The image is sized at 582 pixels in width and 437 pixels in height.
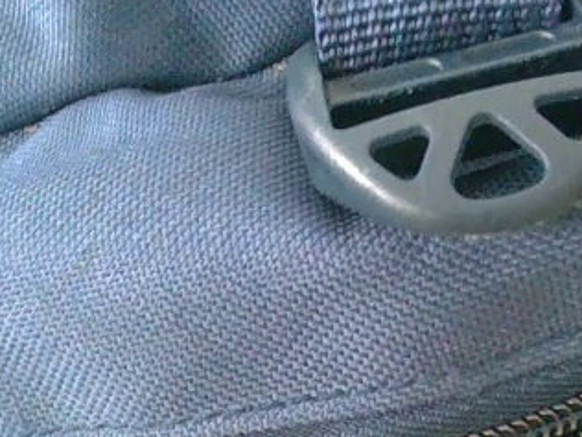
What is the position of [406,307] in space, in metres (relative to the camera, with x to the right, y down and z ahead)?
(0.013, 0.010, 0.081)

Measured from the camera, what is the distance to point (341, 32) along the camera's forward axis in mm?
91

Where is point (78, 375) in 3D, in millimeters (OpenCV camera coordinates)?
(-26, 19, 87)

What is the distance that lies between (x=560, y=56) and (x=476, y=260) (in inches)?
1.12

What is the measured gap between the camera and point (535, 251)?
3.18 inches

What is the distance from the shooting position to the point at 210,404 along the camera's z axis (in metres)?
0.08

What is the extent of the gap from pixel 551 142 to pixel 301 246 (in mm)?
31

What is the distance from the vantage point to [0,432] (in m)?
0.09

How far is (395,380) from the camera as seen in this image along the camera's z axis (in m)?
0.08

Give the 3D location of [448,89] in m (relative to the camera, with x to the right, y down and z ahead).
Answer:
(0.019, -0.015, 0.088)

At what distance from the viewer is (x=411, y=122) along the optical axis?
83 millimetres

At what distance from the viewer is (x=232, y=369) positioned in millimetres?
84

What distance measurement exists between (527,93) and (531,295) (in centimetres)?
2.4

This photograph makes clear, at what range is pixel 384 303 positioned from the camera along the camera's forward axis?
0.266 feet

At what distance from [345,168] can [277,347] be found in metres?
0.02

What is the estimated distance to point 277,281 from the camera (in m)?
0.08

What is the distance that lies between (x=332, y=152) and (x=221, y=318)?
0.075 feet
